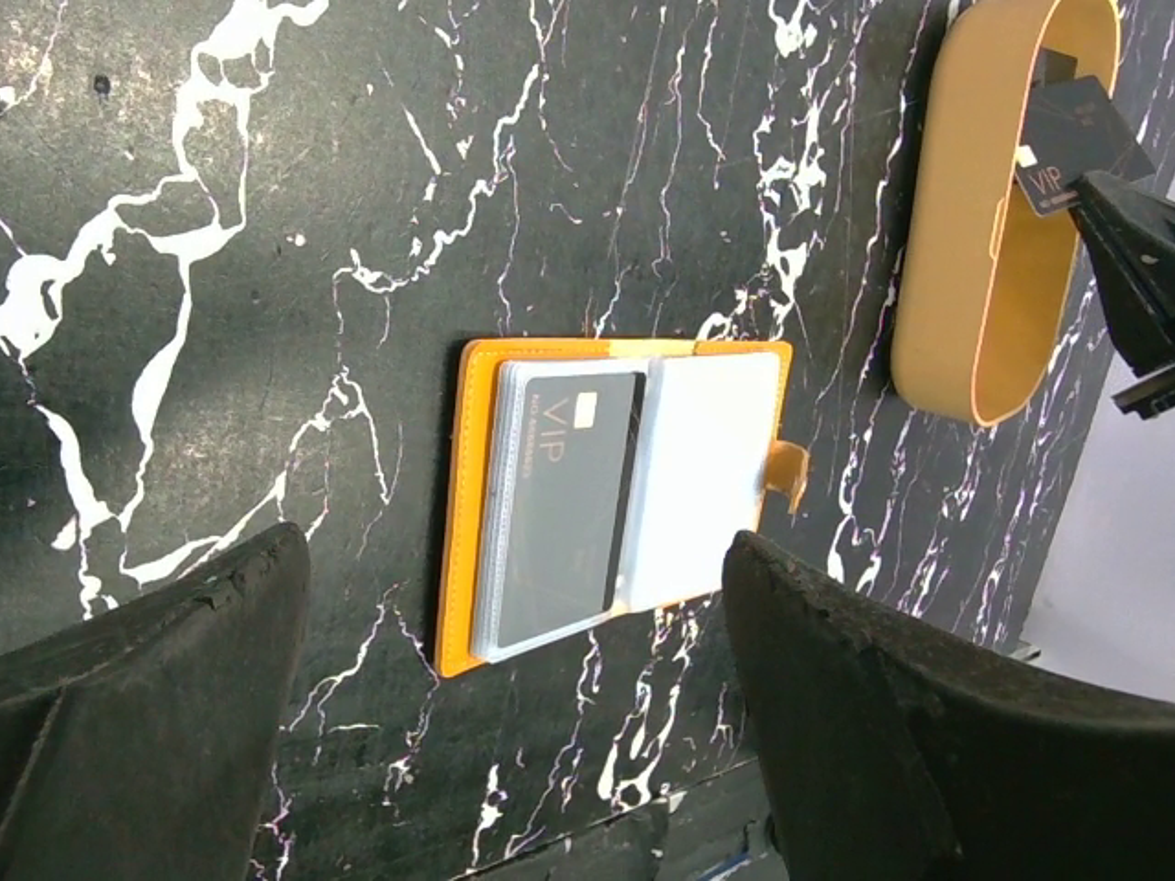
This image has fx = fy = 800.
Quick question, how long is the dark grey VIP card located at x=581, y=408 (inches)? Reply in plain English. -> around 3.3 inches
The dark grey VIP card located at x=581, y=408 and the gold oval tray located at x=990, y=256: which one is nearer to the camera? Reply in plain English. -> the dark grey VIP card
